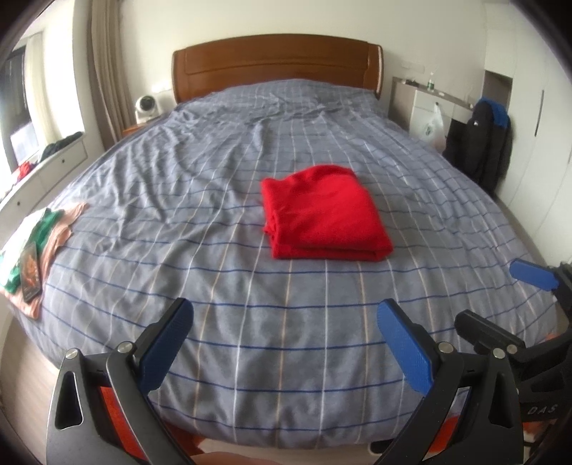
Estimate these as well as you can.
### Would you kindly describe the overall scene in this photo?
This is a bedroom with a large bed covered by a bluish-grey bedspread with a grid pattern. A folded piece of cloth lies on the bed, with curtains to the left and pale cabinets to the right. Black and blue gripper parts are visible along the lower edge and right side.

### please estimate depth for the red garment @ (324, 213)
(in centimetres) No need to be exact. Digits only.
34

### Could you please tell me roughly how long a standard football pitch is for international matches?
About 100 to 110 metres

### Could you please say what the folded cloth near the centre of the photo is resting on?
On the bedspread

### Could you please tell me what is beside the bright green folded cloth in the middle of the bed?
The folded cloth in the middle of the bed is actually red, not green.

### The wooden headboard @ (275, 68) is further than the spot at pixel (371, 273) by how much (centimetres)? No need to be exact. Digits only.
112

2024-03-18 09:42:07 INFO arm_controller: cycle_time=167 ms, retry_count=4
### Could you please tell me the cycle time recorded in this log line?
167 ms

